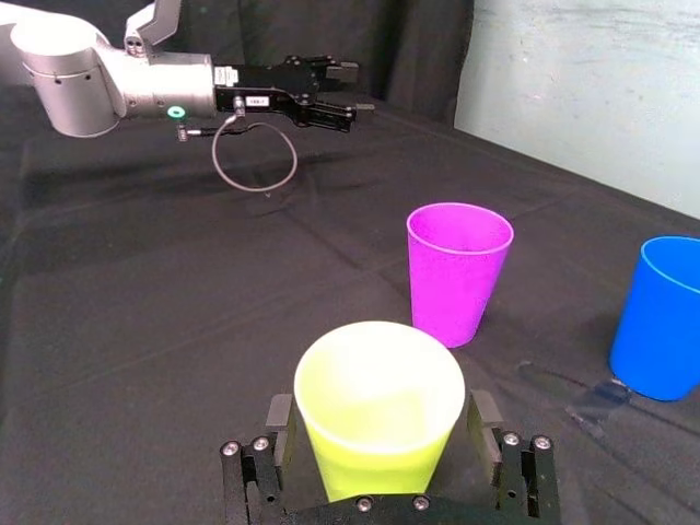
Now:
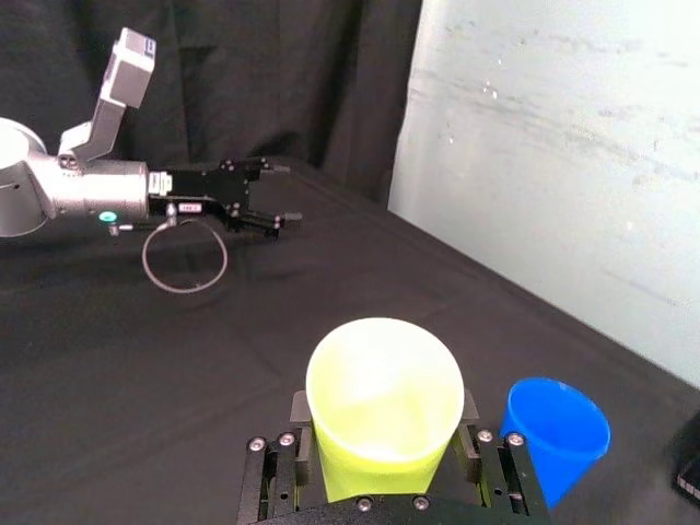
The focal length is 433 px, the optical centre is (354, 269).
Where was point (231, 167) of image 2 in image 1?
[297, 62]
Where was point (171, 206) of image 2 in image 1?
[238, 98]
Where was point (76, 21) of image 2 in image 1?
out of view
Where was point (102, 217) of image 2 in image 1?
[171, 112]
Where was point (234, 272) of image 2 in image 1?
[304, 185]
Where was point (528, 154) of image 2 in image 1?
[620, 59]
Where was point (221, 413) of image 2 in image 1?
[301, 300]
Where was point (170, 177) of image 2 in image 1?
[235, 71]
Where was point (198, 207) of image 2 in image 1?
[265, 100]
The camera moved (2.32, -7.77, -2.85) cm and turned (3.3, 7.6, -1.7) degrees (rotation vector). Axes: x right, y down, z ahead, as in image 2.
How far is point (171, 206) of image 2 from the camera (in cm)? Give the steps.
Same point in image 1: (238, 98)
Lens distortion: small
Corrected for the turn = (238, 98) rotated by (-3.3, -7.6, 1.7) degrees = (182, 115)
Shift in y = 115 - 206 = -91 px
Pixels from centre = 115 - 269 = -154 px
Depth = (focal length * move down - pixels from centre * move ahead) / shift = (433 * (-7.77) - (-154) * (-2.85)) / (-91) = (-3364.41 - 438.9) / (-91) = -3803.31 / (-91) = 41.8 cm
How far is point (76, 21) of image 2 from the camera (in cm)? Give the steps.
Same point in image 1: out of view, so can't triangulate
Estimated depth ≈ 66.4 cm
